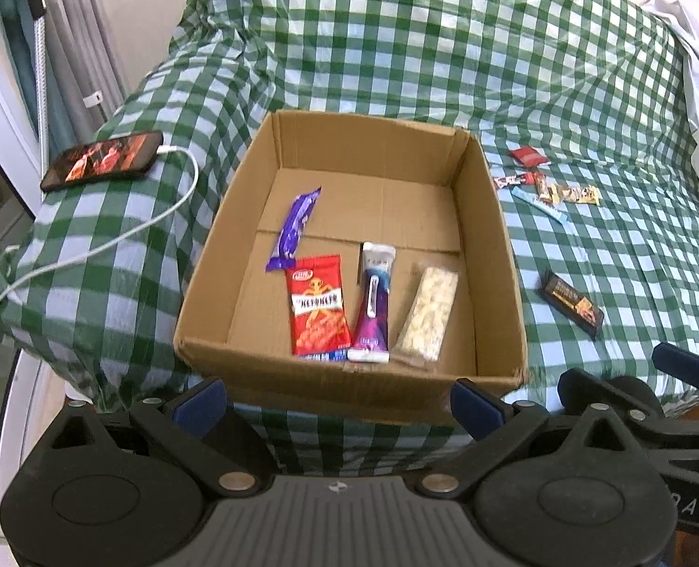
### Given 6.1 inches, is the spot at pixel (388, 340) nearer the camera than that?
no

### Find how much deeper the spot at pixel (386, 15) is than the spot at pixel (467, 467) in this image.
18.5 inches

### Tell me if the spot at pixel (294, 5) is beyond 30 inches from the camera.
no

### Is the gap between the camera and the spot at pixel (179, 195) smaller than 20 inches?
yes

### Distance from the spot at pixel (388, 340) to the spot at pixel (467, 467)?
11.5 inches

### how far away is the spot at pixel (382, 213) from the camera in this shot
18.0 inches

